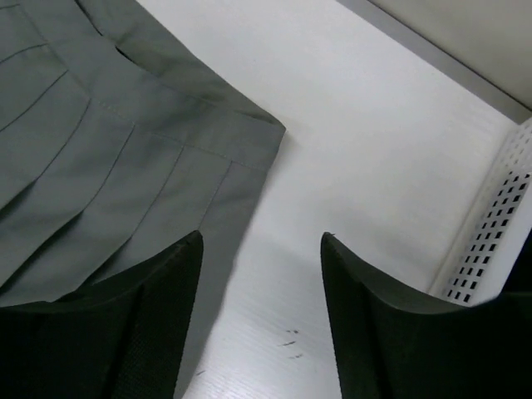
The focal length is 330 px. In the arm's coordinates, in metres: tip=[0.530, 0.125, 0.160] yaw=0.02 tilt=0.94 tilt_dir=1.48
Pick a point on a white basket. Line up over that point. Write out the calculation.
White basket: at (474, 273)
Going straight down, the gripper lands at: (245, 228)
Offset right in the picture ≈ 0.165 m
Offset up in the picture ≈ -0.032 m
Picture right, in the arm's axes = (cos(yaw), sin(yaw)) = (cos(0.02), sin(0.02)) = (1.000, 0.020)
Picture up, in the arm's axes = (-sin(yaw), cos(yaw)) = (-0.020, 1.000)
Move = offset right × picture right + offset up × picture up = 0.165 × (1.000, 0.020) + (-0.032) × (-0.020, 1.000) = (0.166, -0.029) m
Goal = tip + move = (0.530, 0.125) + (0.166, -0.029) = (0.696, 0.096) m
Distance to move = √(0.166² + (-0.029)²) = 0.169 m
Lined up to begin with (within 0.02 m)? 0.169 ≥ 0.02, so no
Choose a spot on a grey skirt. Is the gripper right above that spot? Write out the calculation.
Grey skirt: at (131, 150)
Going straight down, the gripper lands at: (245, 228)
Offset right in the picture ≈ -0.097 m
Offset up in the picture ≈ 0.067 m
Picture right, in the arm's axes = (cos(yaw), sin(yaw)) = (cos(0.02), sin(0.02)) = (1.000, 0.020)
Picture up, in the arm's axes = (-sin(yaw), cos(yaw)) = (-0.020, 1.000)
Move = offset right × picture right + offset up × picture up = -0.097 × (1.000, 0.020) + 0.067 × (-0.020, 1.000) = (-0.098, 0.065) m
Goal = tip + move = (0.530, 0.125) + (-0.098, 0.065) = (0.432, 0.190) m
Distance to move = √((-0.098)² + 0.065²) = 0.118 m
Lined up (within 0.02 m)? 0.118 ≥ 0.02, so no
